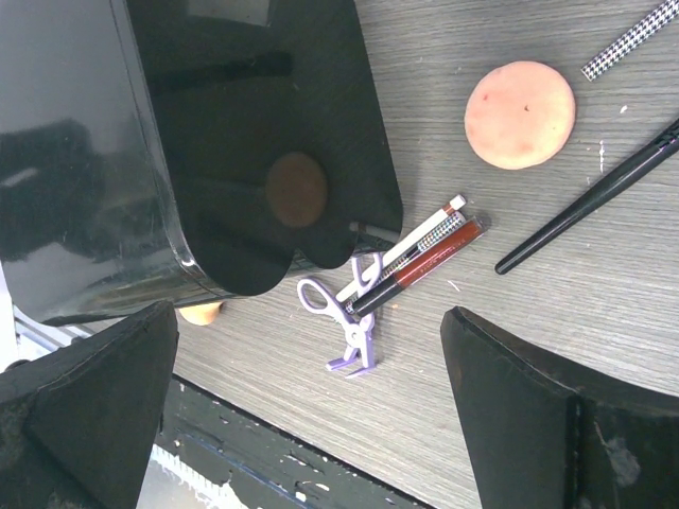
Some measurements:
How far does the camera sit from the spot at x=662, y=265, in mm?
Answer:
Approximately 246 mm
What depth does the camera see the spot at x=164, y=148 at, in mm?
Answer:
Approximately 169 mm
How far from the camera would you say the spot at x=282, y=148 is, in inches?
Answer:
Approximately 8.9 in
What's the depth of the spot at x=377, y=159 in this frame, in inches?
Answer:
Approximately 12.3 in
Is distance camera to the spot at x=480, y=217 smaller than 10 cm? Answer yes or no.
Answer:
No
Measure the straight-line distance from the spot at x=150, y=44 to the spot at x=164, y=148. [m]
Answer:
Approximately 0.041 m
